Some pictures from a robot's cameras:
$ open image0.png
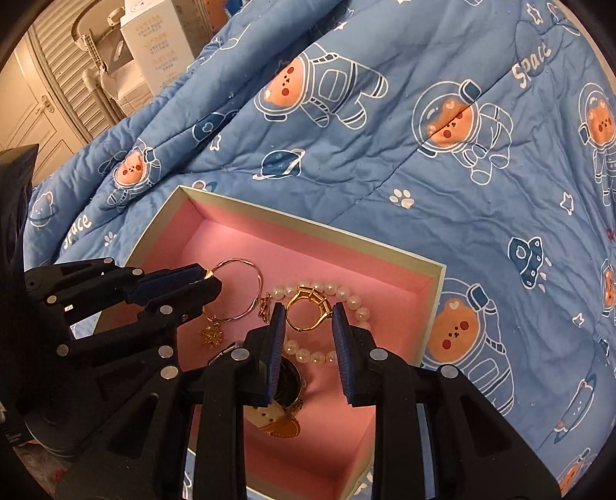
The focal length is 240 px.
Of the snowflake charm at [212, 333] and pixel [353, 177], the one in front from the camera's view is the snowflake charm at [212, 333].
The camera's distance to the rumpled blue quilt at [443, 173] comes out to 17.6cm.
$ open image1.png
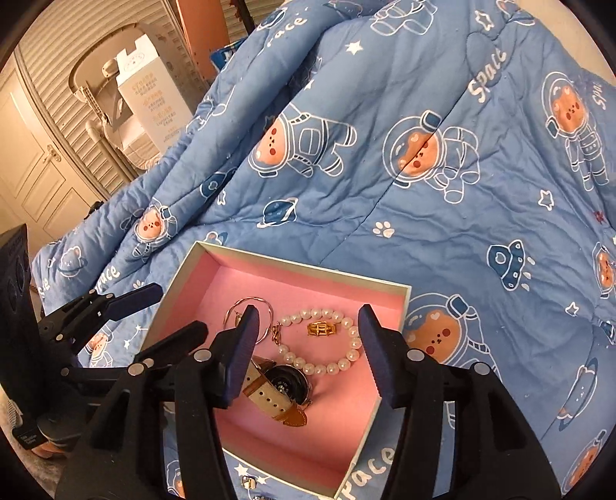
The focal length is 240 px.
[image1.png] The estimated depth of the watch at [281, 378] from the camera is 16.4cm.
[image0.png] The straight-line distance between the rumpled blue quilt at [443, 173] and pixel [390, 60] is 10.6cm.
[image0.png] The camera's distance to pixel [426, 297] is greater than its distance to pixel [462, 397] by 7.4cm.
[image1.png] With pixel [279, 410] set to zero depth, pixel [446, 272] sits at 6.6cm.
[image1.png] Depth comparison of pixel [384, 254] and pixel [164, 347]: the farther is pixel [384, 254].
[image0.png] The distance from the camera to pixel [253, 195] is 21.5cm.
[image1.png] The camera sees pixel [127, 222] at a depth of 26.5cm.
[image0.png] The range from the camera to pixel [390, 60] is 12.6cm.
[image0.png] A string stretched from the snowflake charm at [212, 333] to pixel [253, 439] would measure 8.3cm.
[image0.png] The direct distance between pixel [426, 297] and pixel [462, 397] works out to 7.9cm.
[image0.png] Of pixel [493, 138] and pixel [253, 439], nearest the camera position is pixel [253, 439].
